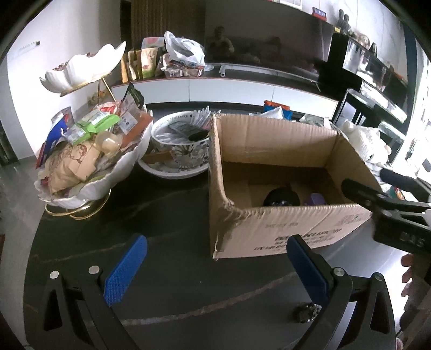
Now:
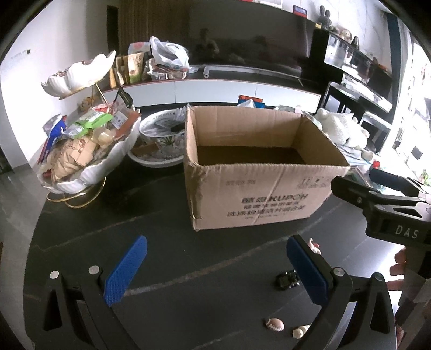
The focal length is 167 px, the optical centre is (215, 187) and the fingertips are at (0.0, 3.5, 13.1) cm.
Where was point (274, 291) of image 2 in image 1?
[292, 324]
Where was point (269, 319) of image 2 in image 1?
out of view
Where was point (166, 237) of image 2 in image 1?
[180, 264]
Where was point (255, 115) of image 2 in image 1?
[290, 130]
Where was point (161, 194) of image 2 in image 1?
[175, 212]
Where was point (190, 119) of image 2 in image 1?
[217, 132]
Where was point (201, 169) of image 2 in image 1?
[240, 214]
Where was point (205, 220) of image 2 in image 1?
[228, 253]
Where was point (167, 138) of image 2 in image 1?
[184, 147]
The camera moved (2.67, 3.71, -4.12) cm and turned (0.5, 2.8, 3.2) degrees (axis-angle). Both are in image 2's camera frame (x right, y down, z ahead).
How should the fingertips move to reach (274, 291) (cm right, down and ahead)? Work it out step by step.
Match in image 1: (292, 324)
Lens distortion: too large to triangulate
Depth by eye ≈ 21.1 cm
Right of the camera ≈ 9.2 cm
Down from the camera ≈ 16.4 cm
Offset = (right, down, depth) - fingertips = (9.2, 16.4, 21.1) - (0.0, 3.5, 13.1) = (9.2, 12.9, 8.0) cm
Would the fingertips close on that exact spot? no
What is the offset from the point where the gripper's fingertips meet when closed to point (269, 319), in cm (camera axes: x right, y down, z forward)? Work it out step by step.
Match in image 1: out of view, so can't triangulate
Depth by eye ≈ 17.2 cm
Right of the camera ≈ 7.7 cm
Down from the camera ≈ 18.8 cm
Offset = (right, down, depth) - fingertips = (7.7, 18.8, 17.2) - (0.0, 3.5, 13.1) = (7.7, 15.3, 4.1) cm
Would the fingertips close on that exact spot? no
